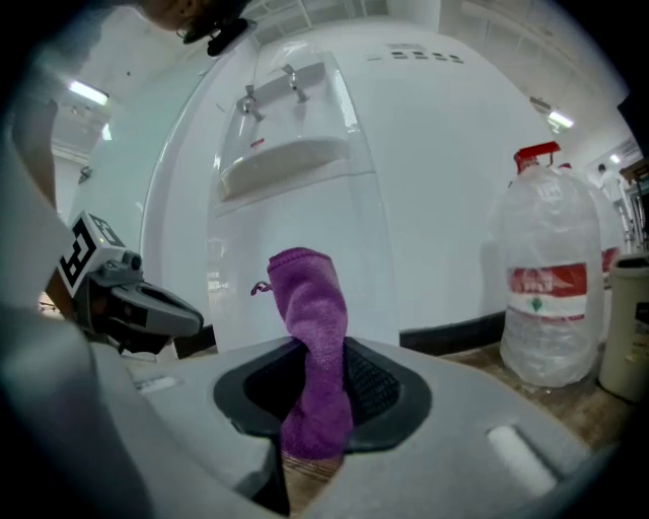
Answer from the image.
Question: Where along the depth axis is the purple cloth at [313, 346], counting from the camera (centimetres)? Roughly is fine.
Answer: 9

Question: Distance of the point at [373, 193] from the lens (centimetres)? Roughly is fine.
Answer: 16

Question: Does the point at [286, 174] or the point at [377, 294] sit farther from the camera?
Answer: point at [286, 174]

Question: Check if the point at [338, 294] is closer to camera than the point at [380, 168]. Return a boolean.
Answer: true

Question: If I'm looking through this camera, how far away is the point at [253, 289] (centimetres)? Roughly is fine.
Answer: 19

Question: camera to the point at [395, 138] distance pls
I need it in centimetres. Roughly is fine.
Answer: 18

